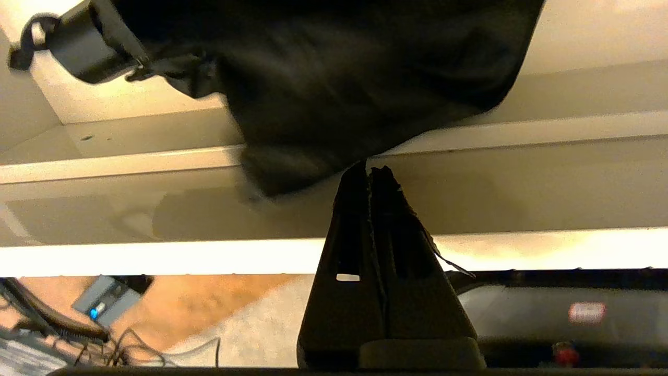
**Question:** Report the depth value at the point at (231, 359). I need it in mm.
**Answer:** 1044 mm

